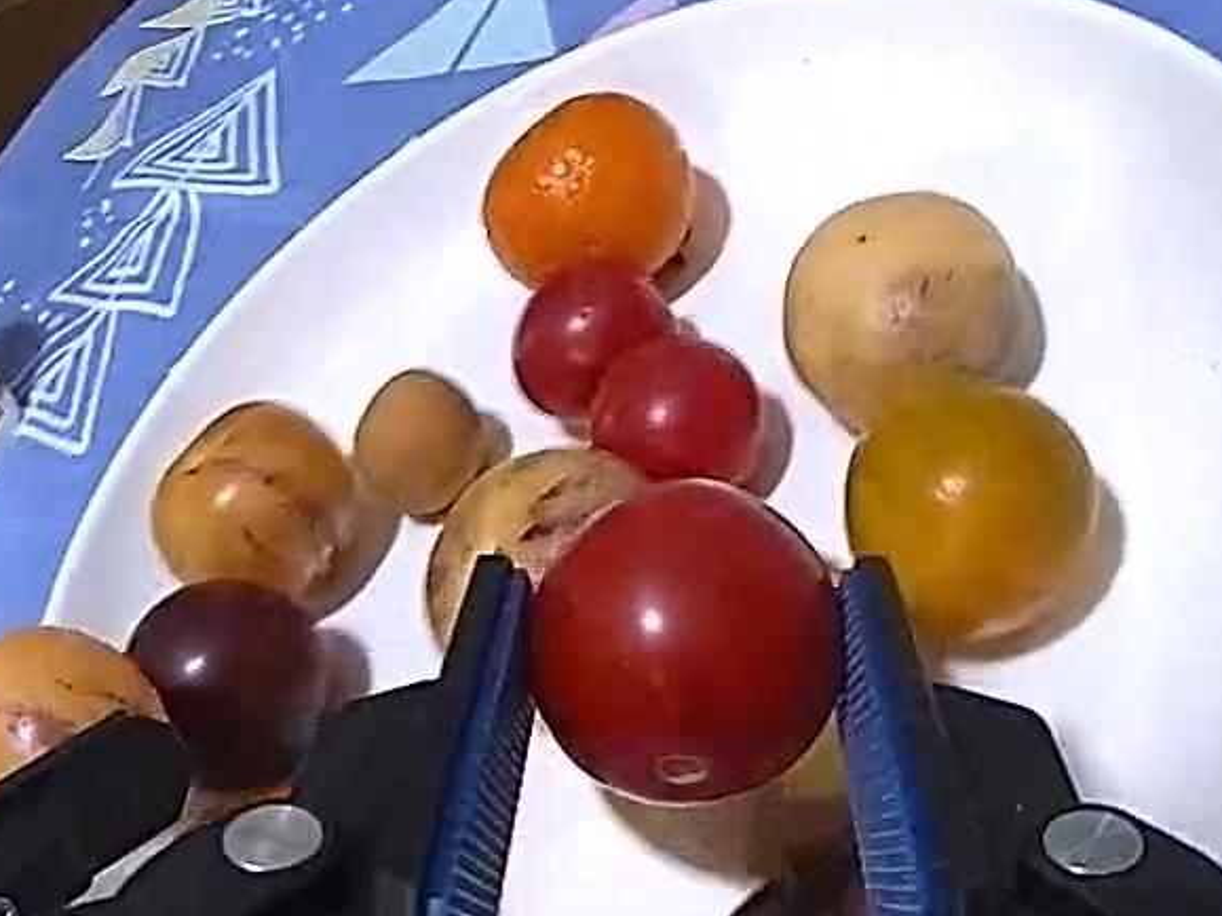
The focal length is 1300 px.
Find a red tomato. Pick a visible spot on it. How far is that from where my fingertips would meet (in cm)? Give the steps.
Where the fingertips would meet: pixel (699, 625), depth ≈ 12.9 cm
Red tomato: pixel (680, 632), depth ≈ 10.8 cm
Ahead = object depth - fingertip depth = 10.8 - 12.9 = -2.1 cm
Right of the fingertips ≈ -0.2 cm
Down from the fingertips ≈ -0.5 cm
Straight-line distance = √(ahead² + right² + down²) = √((-2.1)² + (-0.2)² + (-0.5)²) = 2.2 cm
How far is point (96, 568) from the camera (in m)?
0.256
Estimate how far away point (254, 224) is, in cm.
39.4
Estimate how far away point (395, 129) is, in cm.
39.0
